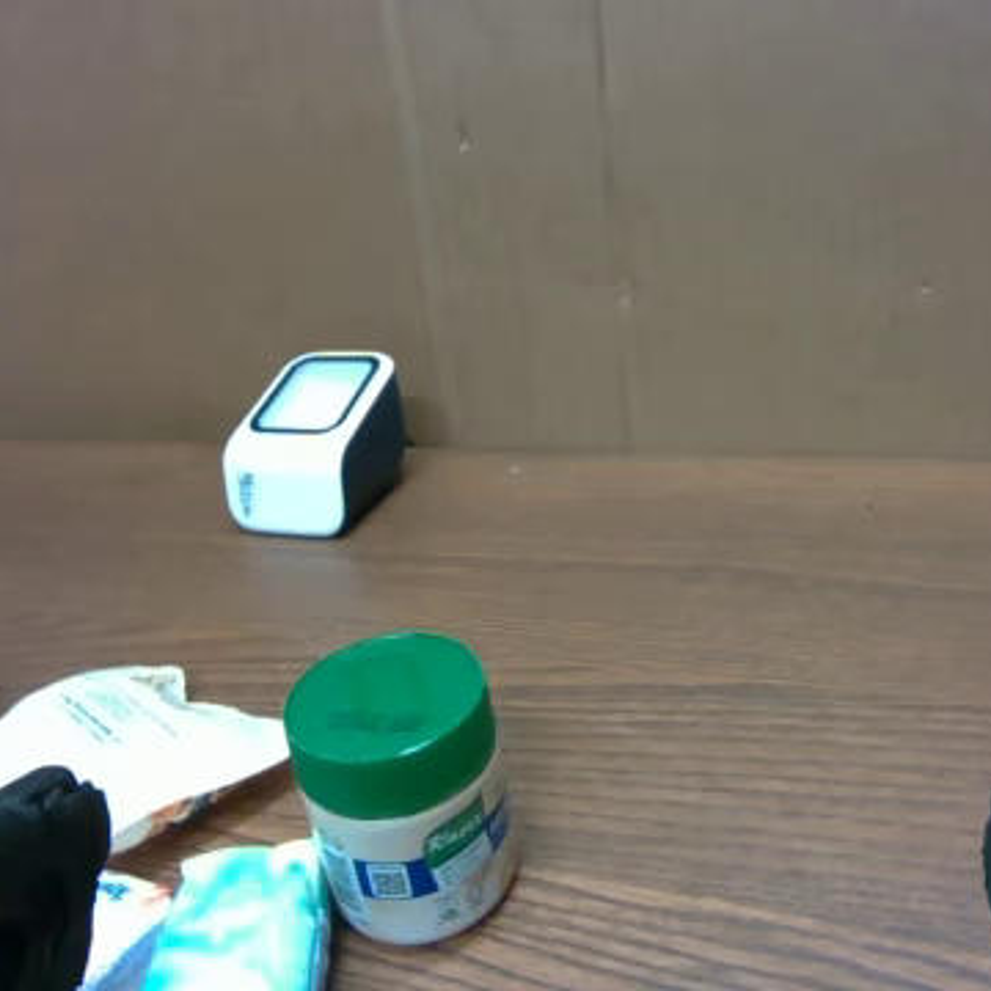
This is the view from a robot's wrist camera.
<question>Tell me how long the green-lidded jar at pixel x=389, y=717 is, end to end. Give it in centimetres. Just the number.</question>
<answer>9.8</answer>
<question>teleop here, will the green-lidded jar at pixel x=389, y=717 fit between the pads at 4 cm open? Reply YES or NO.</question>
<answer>NO</answer>
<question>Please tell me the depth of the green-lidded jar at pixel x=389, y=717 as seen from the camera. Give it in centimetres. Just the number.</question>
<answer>27.6</answer>
